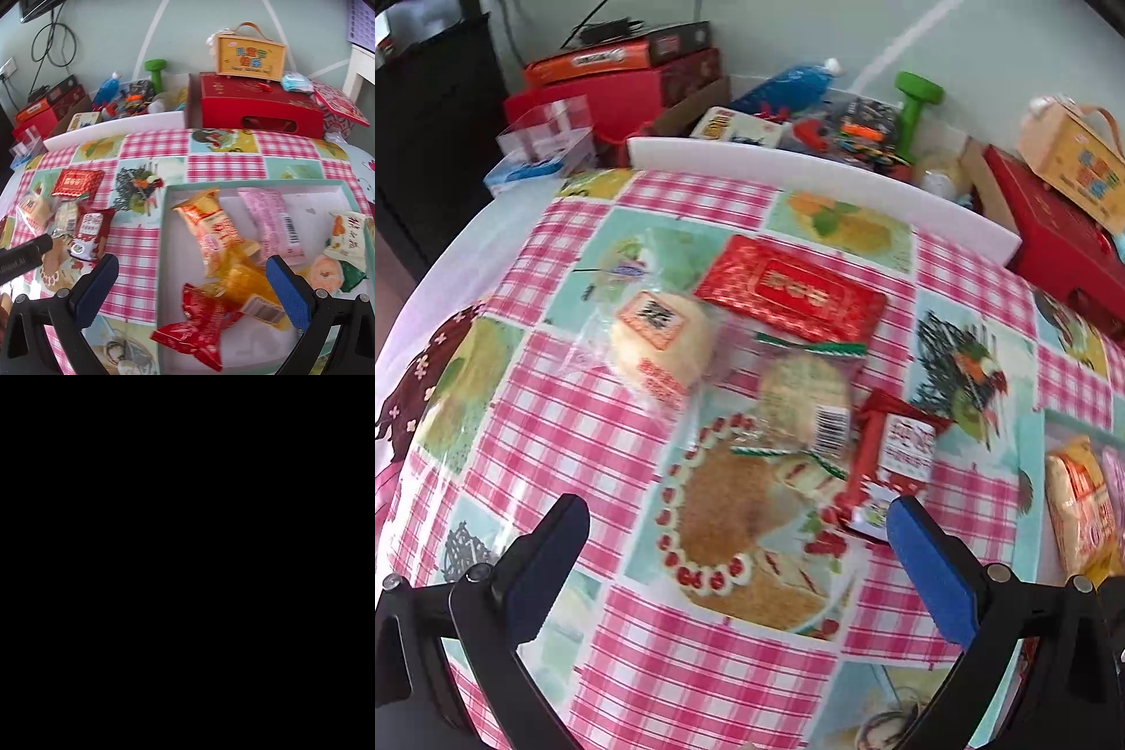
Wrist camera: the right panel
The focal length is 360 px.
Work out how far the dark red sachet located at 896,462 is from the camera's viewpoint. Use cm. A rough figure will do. 16 centimeters.
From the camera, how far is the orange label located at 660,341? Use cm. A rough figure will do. 17 centimeters.
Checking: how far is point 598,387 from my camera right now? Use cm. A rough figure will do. 20 centimeters.
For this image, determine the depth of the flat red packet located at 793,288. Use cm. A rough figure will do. 22 centimeters.
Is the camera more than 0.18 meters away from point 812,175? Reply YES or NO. YES.
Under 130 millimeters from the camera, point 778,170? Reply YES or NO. NO.
